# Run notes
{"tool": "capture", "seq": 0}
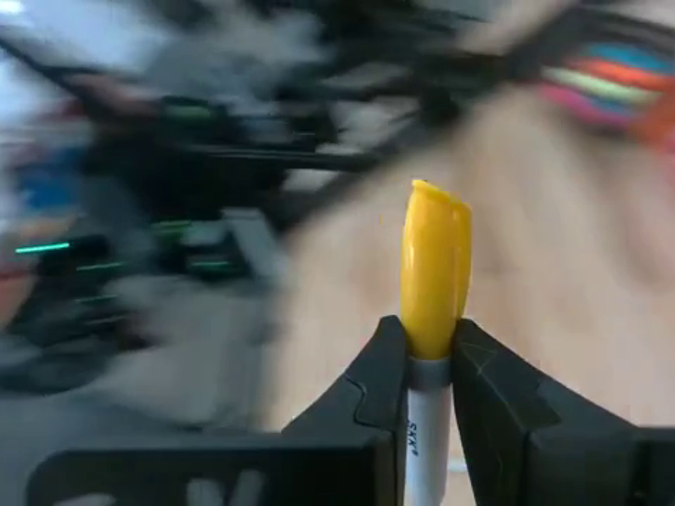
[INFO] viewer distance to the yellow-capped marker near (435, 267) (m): 0.09
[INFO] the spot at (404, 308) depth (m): 0.10
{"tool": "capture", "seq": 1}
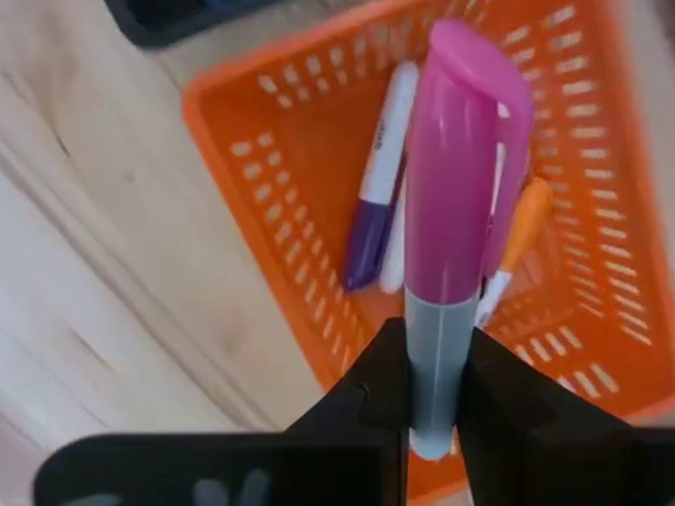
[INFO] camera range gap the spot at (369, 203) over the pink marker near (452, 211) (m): 0.11
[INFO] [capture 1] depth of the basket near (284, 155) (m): 0.17
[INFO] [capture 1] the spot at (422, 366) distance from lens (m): 0.08
